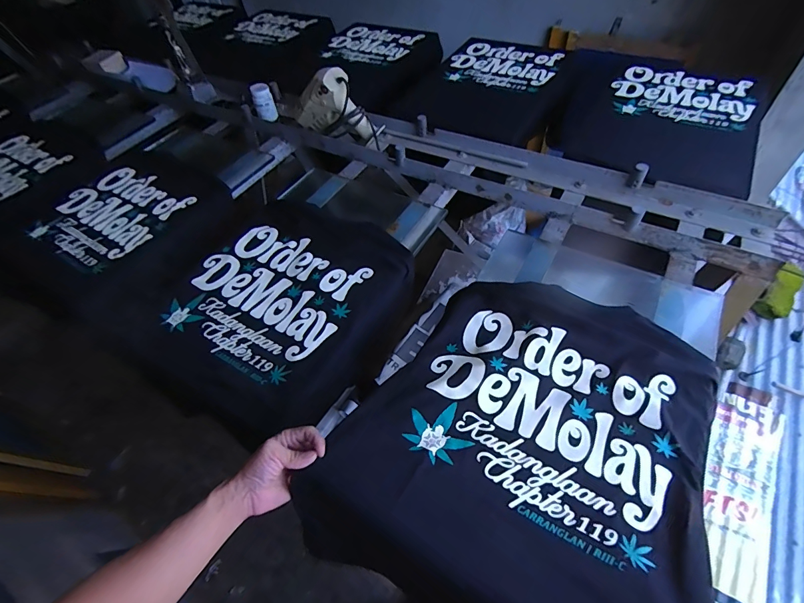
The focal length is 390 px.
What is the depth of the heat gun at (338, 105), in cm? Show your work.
Endpoints: (295, 120), (370, 120)
True size ≈ 20.8 cm
Size in pixels = 370 - 295 = 75 px
Distance = focal length × true size / size in pixels = 390 × 20.8 / 75 = 108.2 cm
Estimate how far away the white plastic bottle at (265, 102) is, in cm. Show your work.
Endpoints: (257, 83), (270, 122)
True size ≈ 13.2 cm
Size in pixels = √((270 - 257)² + (122 - 83)²) = 41 px
Distance = focal length × true size / size in pixels = 390 × 13.2 / 41 = 125.6 cm
